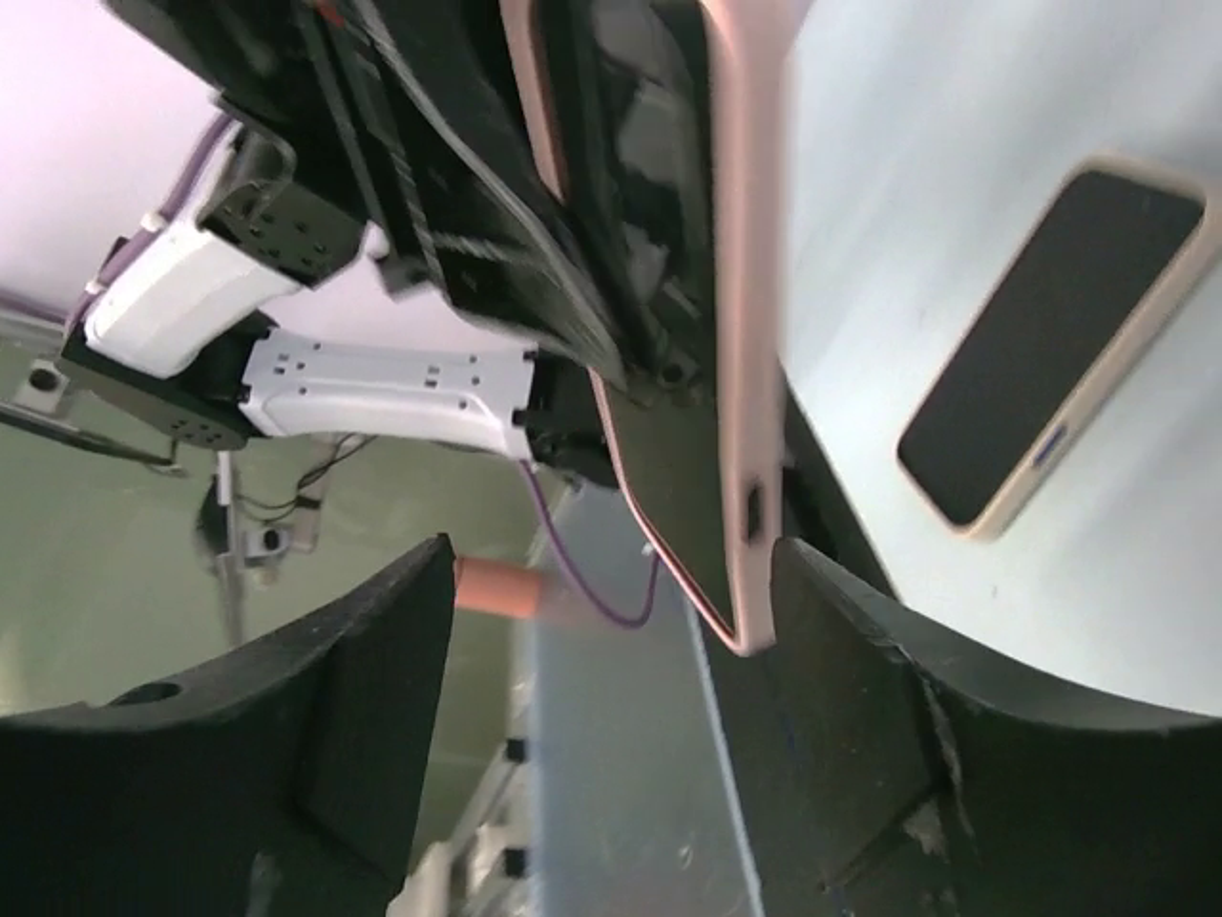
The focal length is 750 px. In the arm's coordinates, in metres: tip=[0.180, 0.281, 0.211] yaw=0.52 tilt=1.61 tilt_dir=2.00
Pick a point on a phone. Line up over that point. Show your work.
Phone: at (1121, 243)
Going straight down, the gripper lands at: (739, 585)
Gap right in the image ~ 0.065 m
Gap up in the image ~ 0.151 m
Image right, in the arm's axes = (cos(yaw), sin(yaw)) = (cos(0.52), sin(0.52)) = (0.868, 0.497)
Image up, in the arm's axes = (-sin(yaw), cos(yaw)) = (-0.497, 0.868)
Move = gap right * image right + gap up * image up = 0.065 * (0.868, 0.497) + 0.151 * (-0.497, 0.868) = (-0.019, 0.163) m
New position = tip + move = (0.180, 0.281) + (-0.019, 0.163) = (0.161, 0.444) m
Distance to move = sqrt((-0.019)**2 + 0.163**2) = 0.164 m
Already lined up (within 0.02 m)? 0.164 >= 0.02, so no
